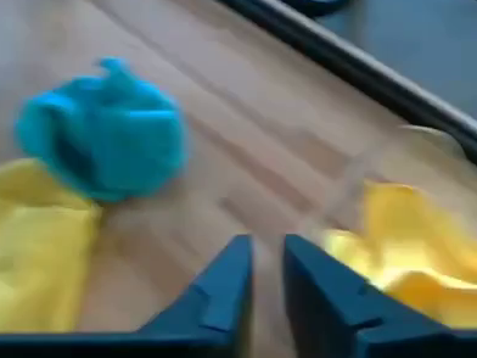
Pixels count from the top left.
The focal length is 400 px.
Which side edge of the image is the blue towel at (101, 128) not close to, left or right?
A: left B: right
B
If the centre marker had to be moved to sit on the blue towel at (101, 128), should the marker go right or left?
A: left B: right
A
